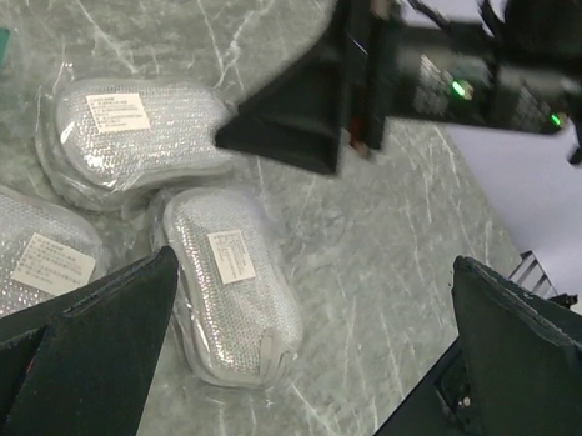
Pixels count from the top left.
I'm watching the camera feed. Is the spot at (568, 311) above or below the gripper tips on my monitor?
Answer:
below
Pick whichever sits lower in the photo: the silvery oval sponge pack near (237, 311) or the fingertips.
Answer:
the silvery oval sponge pack near (237, 311)
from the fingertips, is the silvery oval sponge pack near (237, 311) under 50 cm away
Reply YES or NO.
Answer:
YES
